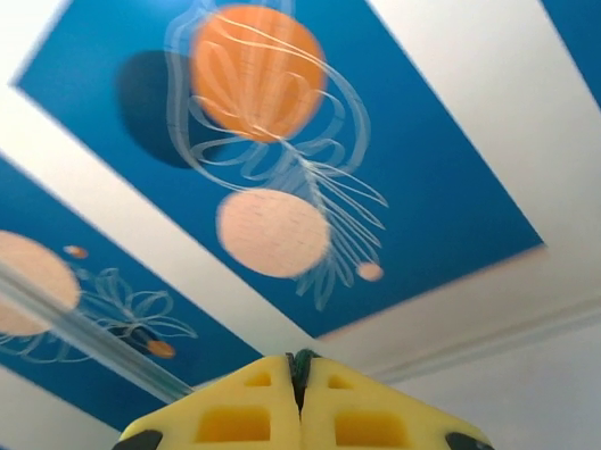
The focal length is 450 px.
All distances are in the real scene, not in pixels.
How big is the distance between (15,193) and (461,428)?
32.06 inches

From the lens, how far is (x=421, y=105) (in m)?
0.51

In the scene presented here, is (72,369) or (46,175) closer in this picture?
(46,175)

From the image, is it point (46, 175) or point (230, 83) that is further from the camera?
point (46, 175)

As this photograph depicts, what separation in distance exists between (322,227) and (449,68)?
0.27 meters

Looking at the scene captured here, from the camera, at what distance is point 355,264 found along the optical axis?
26.87 inches

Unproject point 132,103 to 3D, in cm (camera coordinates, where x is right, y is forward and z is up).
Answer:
(-21.6, 57.1, 15.6)

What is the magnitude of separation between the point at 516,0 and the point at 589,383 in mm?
471

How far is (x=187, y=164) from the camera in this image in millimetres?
617

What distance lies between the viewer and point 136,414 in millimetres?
926

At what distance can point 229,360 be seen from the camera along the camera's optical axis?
90.9cm

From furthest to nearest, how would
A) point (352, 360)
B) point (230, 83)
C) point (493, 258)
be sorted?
point (352, 360) → point (493, 258) → point (230, 83)

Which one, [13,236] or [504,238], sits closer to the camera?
[504,238]

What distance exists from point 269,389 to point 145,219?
2.190 feet

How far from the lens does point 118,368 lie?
36.95 inches

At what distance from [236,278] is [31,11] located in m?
0.46

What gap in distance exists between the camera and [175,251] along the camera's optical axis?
733mm

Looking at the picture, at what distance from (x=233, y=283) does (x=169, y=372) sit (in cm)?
36.7

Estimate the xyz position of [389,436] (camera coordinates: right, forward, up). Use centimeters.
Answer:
(1.4, 7.2, -3.4)

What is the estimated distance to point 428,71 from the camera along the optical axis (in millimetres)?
485

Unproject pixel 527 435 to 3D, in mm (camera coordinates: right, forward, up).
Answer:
(295, 580, -274)

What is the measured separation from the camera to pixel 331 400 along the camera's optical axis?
7.3cm

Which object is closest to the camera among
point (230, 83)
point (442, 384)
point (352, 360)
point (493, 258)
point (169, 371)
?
point (230, 83)
